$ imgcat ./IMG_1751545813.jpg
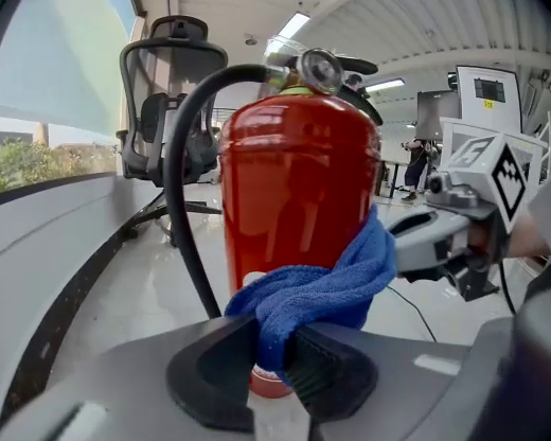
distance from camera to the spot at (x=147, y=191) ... 118 cm
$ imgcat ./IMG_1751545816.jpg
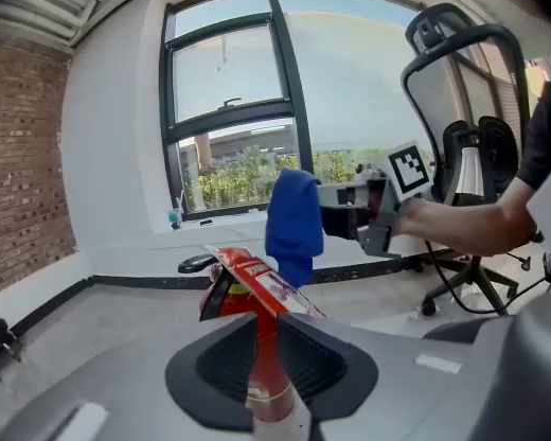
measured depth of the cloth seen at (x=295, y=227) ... 20 cm
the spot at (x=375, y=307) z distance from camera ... 59 cm
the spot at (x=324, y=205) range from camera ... 22 cm
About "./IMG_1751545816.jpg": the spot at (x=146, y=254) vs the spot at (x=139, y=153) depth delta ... 11 cm
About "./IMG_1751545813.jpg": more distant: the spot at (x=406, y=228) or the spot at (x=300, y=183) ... The spot at (x=406, y=228)
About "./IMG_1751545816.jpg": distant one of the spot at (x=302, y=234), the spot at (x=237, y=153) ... The spot at (x=237, y=153)
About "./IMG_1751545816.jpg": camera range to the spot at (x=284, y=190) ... 21 cm
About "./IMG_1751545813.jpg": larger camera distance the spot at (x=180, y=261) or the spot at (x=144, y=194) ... The spot at (x=144, y=194)
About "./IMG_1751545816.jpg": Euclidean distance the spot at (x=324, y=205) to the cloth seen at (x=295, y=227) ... 5 cm
